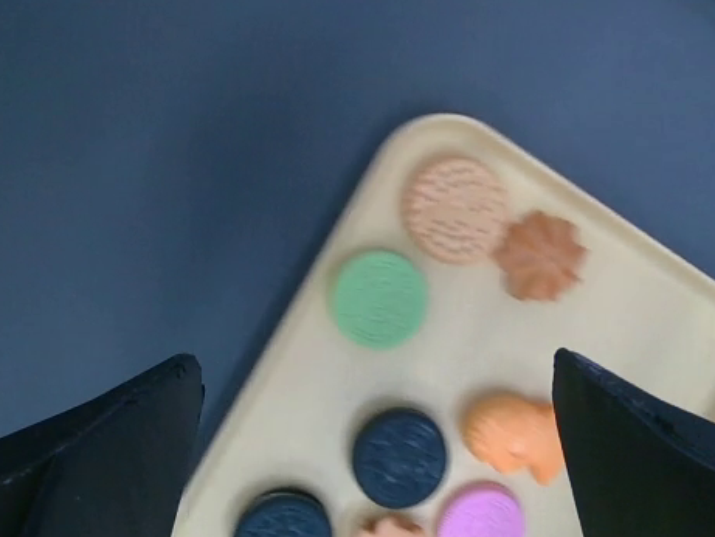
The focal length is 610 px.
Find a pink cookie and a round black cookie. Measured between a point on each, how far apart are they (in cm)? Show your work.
Pink cookie: pixel (481, 525), depth ~ 29.1 cm
Round black cookie: pixel (399, 450), depth ~ 27.3 cm
Offset in the image plane ~ 5.8 cm
Depth offset = 29.1 - 27.3 = 1.8 cm
Straight-line distance = sqrt(offset in the image plane**2 + depth offset**2) = sqrt(5.8**2 + 1.8**2) = 6.1 cm
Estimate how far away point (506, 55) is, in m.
0.281
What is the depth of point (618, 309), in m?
0.301
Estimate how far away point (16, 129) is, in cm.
24.8
